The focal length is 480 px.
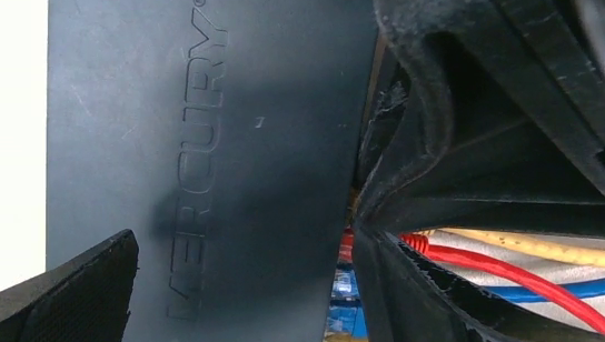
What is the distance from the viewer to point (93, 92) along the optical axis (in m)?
0.145

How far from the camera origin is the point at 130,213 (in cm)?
15.7

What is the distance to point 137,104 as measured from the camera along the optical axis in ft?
0.481

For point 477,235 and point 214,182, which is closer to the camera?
point 214,182

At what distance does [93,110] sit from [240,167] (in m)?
0.050

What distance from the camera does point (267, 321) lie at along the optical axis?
6.64 inches

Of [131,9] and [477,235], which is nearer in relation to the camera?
[131,9]

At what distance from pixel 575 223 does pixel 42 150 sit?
0.176m

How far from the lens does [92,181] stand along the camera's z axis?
153 millimetres

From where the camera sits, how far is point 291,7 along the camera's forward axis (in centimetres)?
14.0

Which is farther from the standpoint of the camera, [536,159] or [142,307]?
[142,307]

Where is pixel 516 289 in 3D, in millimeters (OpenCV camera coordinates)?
(82, 45, 189)

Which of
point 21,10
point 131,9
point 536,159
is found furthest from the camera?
point 21,10

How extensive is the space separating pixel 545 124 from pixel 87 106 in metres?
0.128

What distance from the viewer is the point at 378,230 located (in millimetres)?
146

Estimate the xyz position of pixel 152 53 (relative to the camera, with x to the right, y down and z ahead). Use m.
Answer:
(-0.046, -0.036, 0.142)

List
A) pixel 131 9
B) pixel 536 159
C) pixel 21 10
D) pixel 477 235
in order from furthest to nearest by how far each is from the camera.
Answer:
1. pixel 477 235
2. pixel 21 10
3. pixel 131 9
4. pixel 536 159

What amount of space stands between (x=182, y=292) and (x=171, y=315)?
1.0 centimetres

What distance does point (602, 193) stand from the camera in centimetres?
10.4

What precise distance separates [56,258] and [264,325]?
76 millimetres

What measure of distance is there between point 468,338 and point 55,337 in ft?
0.229

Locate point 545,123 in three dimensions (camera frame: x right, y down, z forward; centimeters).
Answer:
(3.6, -0.7, 7.2)

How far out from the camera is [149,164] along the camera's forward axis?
152 mm
